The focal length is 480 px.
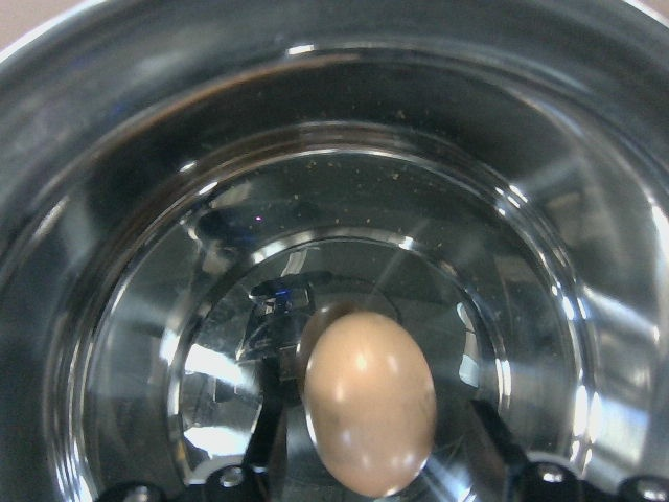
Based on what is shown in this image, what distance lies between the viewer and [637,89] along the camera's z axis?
0.119m

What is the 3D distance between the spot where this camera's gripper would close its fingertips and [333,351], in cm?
2.8

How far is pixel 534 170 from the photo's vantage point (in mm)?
160

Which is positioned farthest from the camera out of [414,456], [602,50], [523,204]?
[523,204]

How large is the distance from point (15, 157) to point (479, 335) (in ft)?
0.549

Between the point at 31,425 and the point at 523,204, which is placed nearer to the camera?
the point at 31,425

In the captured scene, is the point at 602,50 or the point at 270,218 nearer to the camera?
the point at 602,50

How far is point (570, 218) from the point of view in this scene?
0.165 metres

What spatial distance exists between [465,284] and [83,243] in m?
0.138

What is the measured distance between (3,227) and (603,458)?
0.675 feet

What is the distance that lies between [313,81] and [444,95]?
0.129 feet

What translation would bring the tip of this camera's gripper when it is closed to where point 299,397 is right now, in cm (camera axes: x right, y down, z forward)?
(-2.7, -0.1, 2.6)

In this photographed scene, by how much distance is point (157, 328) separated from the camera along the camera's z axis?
0.171m

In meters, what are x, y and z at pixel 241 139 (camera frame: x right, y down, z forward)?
(-0.032, -0.036, 0.157)

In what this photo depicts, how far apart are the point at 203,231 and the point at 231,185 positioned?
0.063ft

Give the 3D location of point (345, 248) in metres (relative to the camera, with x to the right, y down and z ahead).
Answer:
(0.002, -0.001, 0.189)

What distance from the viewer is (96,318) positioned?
15.4 centimetres

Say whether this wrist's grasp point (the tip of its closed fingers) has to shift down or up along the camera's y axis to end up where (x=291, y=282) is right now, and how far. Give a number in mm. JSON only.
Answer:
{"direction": "up", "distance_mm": 46}

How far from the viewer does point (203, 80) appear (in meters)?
0.124

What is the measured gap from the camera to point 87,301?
148 mm

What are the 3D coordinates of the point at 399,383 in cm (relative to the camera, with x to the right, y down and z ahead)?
(2.0, 4.3, 15.6)

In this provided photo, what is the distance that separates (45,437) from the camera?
0.140 m

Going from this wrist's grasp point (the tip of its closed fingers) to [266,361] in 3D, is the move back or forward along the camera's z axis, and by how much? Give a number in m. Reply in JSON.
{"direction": "forward", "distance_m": 0.024}

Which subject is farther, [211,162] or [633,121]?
[211,162]

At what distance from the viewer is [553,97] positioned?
130 mm

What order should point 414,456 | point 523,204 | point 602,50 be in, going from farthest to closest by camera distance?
point 523,204 → point 414,456 → point 602,50

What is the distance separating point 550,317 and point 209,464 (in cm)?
13.4
